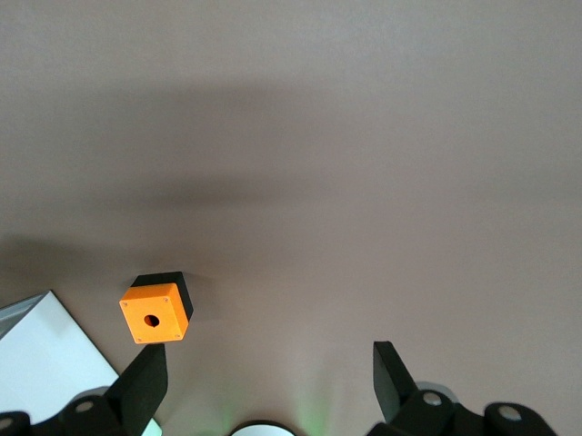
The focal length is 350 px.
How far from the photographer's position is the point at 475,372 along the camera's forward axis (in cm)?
61.4

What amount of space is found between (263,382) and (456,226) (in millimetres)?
424

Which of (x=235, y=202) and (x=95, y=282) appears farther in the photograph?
(x=95, y=282)

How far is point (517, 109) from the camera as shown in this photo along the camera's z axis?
431 mm

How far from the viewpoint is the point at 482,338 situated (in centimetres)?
58.1

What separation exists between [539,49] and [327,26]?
0.812ft

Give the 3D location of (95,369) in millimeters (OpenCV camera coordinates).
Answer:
(-321, 244, 567)

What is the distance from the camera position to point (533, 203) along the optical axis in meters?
0.482

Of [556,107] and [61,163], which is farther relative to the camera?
[61,163]

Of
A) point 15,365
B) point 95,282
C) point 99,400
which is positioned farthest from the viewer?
point 95,282

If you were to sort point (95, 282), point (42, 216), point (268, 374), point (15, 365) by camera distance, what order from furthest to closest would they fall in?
point (268, 374), point (95, 282), point (42, 216), point (15, 365)

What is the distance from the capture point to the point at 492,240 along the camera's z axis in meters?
0.506

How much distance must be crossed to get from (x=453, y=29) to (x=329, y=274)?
354 millimetres

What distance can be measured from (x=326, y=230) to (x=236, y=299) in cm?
18.3

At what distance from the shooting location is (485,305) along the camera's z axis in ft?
1.818

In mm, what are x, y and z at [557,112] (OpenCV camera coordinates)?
(328, -133, 432)

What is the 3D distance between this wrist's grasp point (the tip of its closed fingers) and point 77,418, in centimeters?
8.2

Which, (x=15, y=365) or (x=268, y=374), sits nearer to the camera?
(x=15, y=365)

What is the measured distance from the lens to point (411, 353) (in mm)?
597

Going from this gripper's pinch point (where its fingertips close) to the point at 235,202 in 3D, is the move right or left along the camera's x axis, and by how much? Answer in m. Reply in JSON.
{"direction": "left", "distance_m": 0.068}

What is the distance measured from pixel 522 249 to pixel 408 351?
0.243 metres

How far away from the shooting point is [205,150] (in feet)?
1.499

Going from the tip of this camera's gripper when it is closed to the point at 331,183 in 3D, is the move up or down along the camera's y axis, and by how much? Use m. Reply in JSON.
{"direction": "up", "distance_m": 0.108}

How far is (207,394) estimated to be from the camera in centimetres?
64.4

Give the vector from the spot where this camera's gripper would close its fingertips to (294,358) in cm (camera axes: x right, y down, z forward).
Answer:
(1.2, 18.0, 44.0)

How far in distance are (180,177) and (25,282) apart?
0.315m

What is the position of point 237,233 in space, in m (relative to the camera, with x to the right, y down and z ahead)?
(-0.080, 0.021, 0.506)
